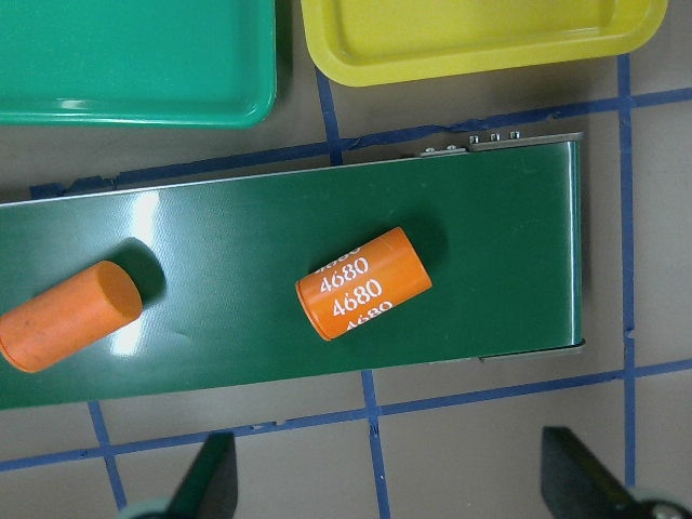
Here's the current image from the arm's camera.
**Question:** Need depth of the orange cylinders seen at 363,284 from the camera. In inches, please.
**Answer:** 12.9 inches

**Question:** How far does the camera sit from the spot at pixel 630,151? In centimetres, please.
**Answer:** 41.2 centimetres

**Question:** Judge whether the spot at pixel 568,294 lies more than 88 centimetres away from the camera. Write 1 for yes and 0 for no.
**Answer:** 0

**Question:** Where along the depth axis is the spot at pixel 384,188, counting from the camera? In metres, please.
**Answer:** 0.344 metres

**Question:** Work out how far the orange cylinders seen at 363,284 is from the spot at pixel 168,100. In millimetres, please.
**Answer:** 215 millimetres

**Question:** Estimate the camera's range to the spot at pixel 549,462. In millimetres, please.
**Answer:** 139 millimetres

